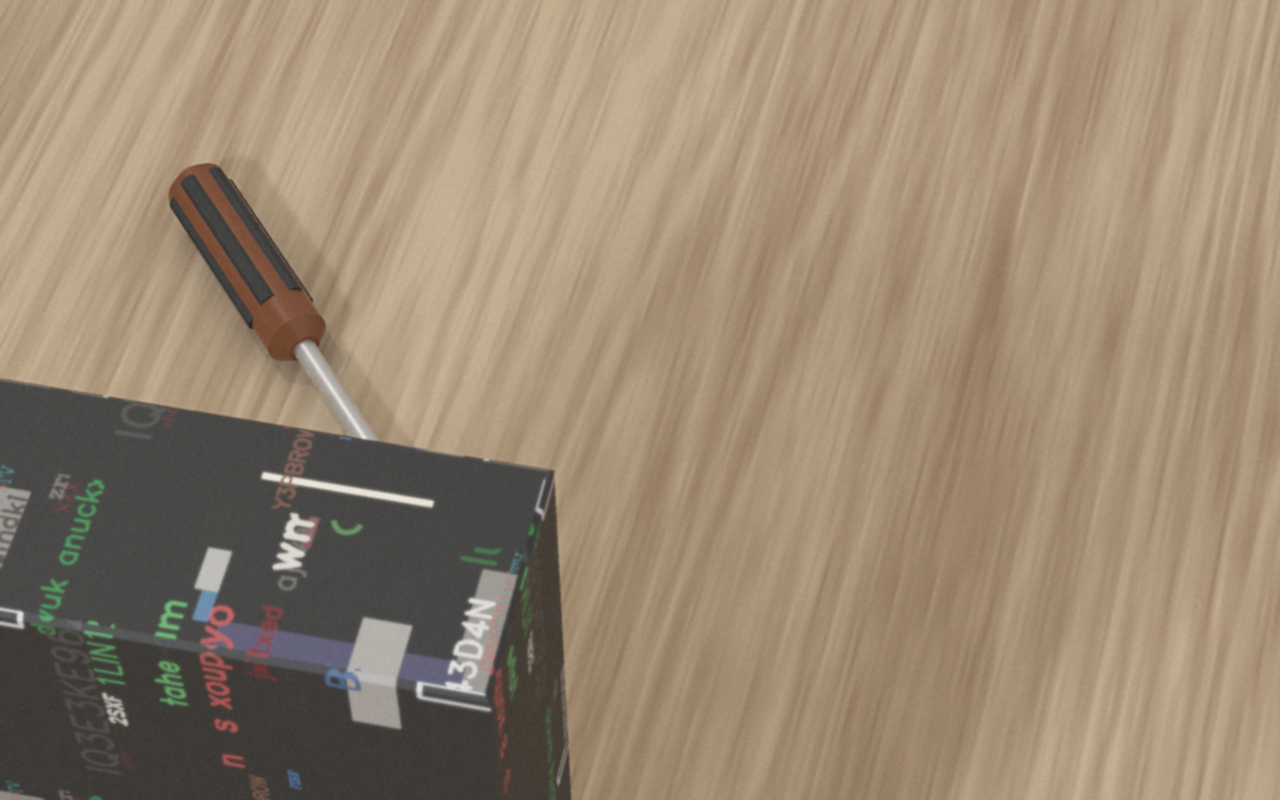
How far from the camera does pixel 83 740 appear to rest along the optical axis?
0.39 metres

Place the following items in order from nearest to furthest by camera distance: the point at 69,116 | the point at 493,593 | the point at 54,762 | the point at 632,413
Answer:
the point at 493,593 → the point at 54,762 → the point at 632,413 → the point at 69,116

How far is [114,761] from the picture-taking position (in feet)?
1.30

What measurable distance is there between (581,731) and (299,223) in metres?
0.13

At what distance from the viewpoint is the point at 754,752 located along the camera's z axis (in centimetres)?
56.3

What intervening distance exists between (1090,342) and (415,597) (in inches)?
10.75

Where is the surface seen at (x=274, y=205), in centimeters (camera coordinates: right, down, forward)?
(-7.5, -4.0, 64.1)

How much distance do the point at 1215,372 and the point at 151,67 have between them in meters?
0.23

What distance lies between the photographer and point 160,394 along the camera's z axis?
2.009ft

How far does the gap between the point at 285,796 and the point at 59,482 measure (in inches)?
1.93

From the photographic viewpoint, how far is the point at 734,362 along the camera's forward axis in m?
0.62

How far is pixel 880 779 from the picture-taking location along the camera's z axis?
560 millimetres

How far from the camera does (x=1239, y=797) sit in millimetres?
557

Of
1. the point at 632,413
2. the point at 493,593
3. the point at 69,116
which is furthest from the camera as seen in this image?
the point at 69,116

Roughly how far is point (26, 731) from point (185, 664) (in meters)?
0.03

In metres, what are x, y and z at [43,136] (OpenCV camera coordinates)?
(-0.125, -0.055, 0.653)

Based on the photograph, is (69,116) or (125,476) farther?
(69,116)

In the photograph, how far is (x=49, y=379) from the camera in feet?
2.02

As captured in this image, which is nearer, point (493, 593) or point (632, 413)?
point (493, 593)

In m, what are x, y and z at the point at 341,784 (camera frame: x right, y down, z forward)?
(-0.037, 0.048, 0.389)

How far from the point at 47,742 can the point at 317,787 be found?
36 mm

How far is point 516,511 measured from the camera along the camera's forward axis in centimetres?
38.1

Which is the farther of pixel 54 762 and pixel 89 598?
pixel 54 762
